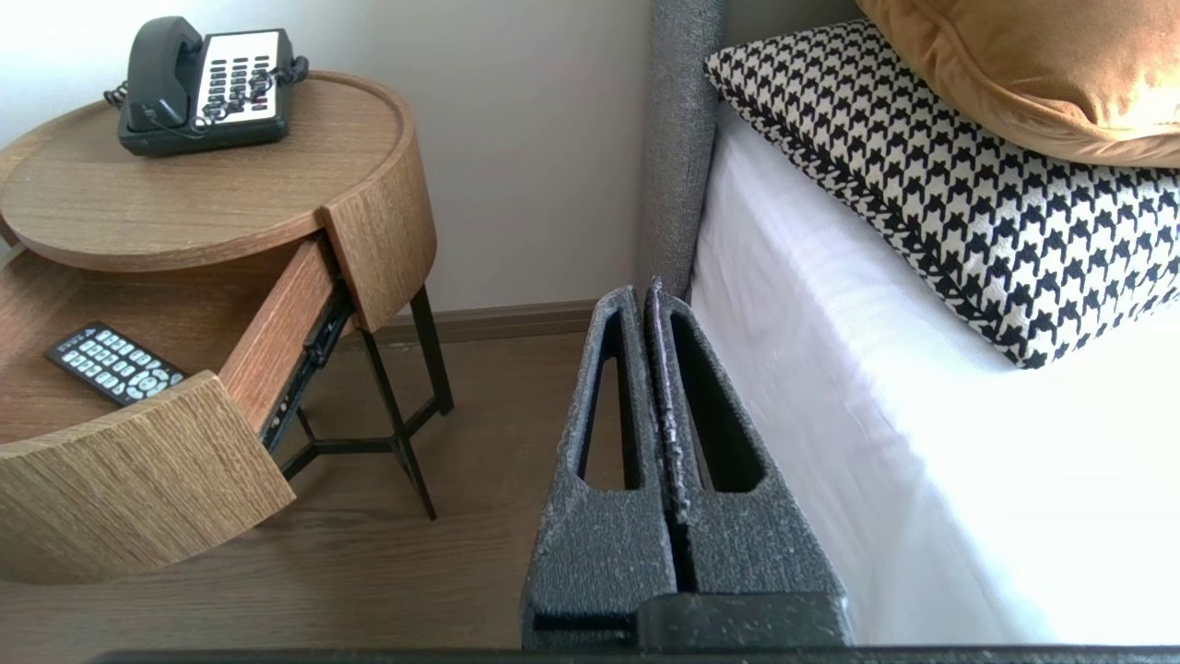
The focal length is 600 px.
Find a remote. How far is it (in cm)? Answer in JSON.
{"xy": [113, 362], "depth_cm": 49.9}
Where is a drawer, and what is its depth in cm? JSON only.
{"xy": [137, 469], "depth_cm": 36.4}
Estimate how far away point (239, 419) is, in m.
0.406
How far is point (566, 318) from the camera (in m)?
1.269
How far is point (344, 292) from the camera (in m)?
0.592
